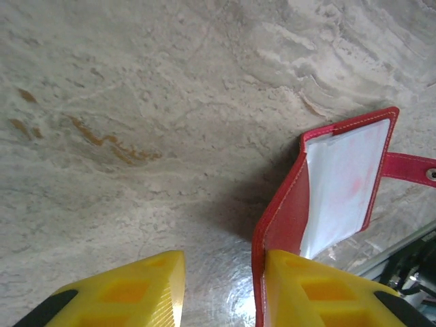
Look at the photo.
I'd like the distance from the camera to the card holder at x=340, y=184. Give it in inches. around 7 in
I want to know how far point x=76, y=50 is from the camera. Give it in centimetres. around 7 cm
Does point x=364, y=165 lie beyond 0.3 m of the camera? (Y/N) N
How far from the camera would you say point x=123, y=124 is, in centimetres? around 9 cm
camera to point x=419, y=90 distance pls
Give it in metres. around 0.19 m
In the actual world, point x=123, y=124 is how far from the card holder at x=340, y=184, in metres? around 0.14 m
